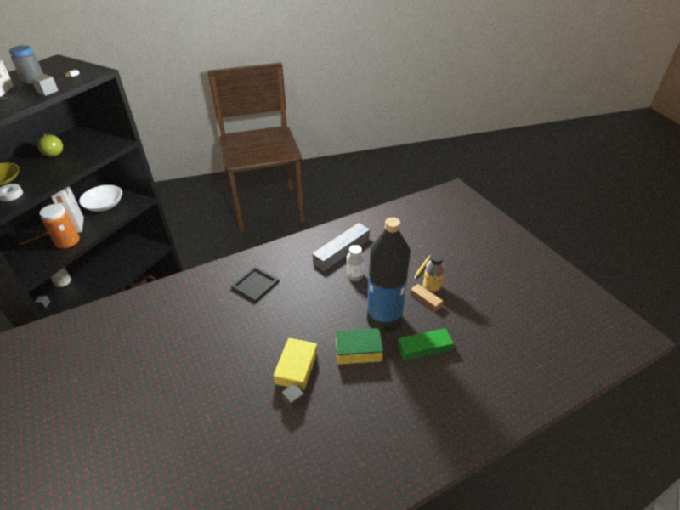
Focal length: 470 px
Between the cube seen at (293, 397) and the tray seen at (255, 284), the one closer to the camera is the cube.
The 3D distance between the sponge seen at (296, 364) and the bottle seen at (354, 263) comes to 0.33 meters.
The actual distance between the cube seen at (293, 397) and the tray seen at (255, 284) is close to 0.38 meters.
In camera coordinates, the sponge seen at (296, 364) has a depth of 1.04 meters.
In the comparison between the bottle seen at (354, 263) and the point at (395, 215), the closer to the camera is the bottle seen at (354, 263).
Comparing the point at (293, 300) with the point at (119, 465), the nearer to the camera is the point at (119, 465).
